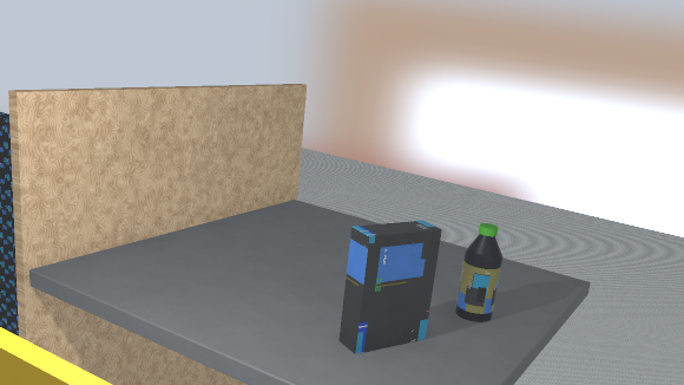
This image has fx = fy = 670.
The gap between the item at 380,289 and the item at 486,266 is 11 cm.
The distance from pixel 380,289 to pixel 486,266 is 22 cm.
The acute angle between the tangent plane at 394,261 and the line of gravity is 0°.
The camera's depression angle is 14°.
